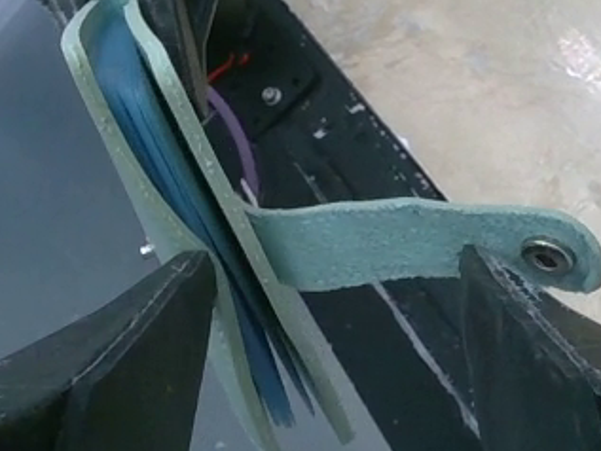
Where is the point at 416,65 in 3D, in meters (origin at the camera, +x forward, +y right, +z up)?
(0.483, 0.076, 0.106)

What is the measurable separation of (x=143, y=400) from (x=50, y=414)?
0.105 ft

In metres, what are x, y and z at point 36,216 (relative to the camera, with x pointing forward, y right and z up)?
(0.656, -0.227, 0.008)

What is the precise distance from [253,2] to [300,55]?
0.07 meters

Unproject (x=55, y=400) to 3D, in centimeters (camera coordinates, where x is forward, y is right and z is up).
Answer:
(7.6, -2.4, -1.7)

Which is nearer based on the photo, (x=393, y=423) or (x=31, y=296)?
(x=393, y=423)

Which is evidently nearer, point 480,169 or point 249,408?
point 249,408

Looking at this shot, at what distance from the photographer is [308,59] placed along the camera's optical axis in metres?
0.53

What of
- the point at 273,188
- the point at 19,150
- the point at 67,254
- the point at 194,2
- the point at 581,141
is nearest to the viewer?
the point at 194,2

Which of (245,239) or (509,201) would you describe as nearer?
(245,239)

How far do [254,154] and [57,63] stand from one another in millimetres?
272

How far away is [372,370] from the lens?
1.450ft

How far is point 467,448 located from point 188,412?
0.30 m

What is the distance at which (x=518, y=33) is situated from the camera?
0.45 meters

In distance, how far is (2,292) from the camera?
655 mm

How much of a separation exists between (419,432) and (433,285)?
0.273 ft

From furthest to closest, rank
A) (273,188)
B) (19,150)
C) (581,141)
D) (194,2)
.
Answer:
(19,150) → (273,188) → (581,141) → (194,2)

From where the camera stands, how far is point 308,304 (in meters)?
0.48

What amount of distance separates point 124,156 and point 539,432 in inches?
3.32

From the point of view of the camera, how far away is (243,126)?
543mm

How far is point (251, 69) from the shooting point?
1.812 feet

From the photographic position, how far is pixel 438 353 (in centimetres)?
42.3

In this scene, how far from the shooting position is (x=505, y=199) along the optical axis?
1.402 feet
